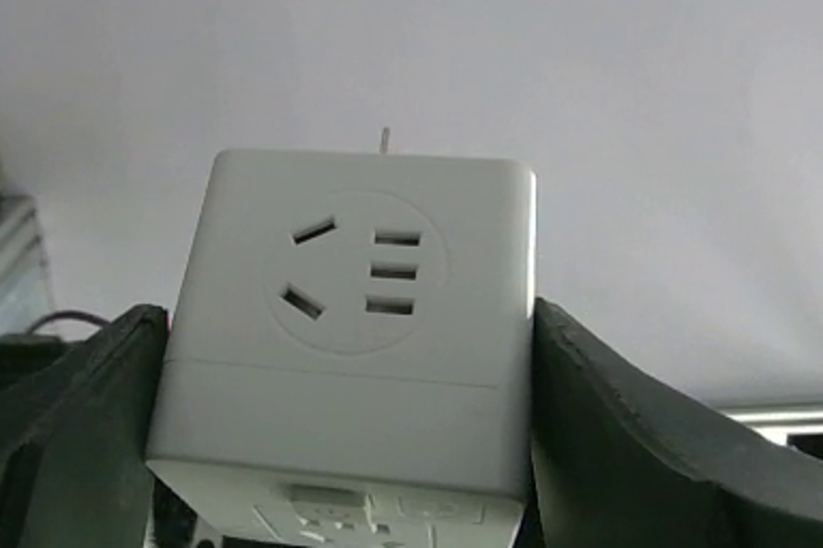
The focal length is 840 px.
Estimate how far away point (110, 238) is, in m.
0.894
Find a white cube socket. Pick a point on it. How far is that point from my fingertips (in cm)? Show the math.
Where the fingertips would meet: at (342, 321), depth ≈ 14.9 cm
White cube socket: at (341, 409), depth ≈ 12.5 cm
Ahead = object depth − fingertip depth = 12.5 − 14.9 = -2.4 cm
Right of the fingertips ≈ 0.0 cm
Down from the fingertips ≈ 1.0 cm
Total distance = √(ahead² + right² + down²) = √((-2.4)² + 0.0² + 1.0²) = 2.6 cm
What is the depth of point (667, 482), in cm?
7.8
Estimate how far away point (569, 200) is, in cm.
86.9
